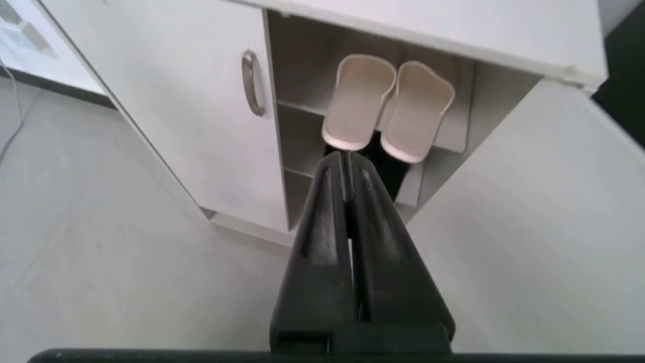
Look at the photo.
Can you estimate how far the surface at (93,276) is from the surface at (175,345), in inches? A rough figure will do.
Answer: Somewhere around 13in.
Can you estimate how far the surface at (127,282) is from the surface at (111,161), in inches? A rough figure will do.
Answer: Somewhere around 16in.
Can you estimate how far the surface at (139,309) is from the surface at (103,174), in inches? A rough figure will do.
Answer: Somewhere around 18in.
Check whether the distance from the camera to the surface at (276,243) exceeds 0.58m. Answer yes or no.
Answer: Yes
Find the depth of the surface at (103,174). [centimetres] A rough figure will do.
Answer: It's about 106cm away.
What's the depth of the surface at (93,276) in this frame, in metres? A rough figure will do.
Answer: That's 0.92m.
